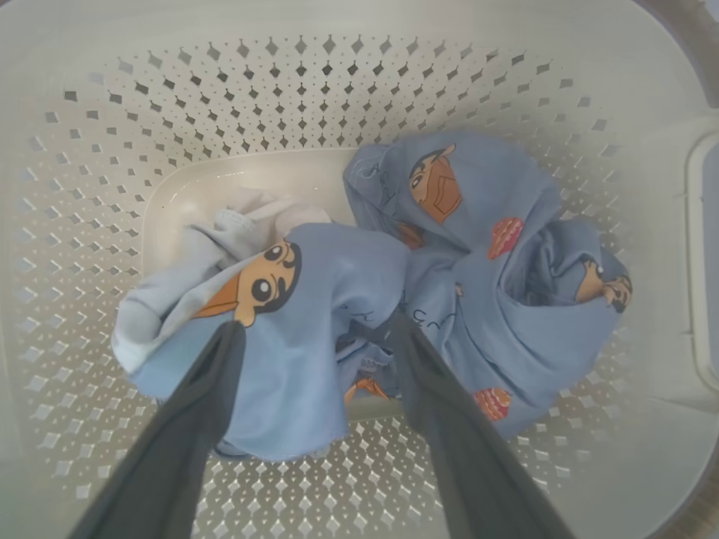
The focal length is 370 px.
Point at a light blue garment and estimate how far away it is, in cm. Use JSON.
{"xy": [499, 266], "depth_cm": 13.2}
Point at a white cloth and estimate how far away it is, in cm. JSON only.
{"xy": [174, 293], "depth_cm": 14.1}
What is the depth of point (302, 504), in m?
0.162
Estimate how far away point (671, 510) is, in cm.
12.0
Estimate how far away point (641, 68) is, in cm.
13.1
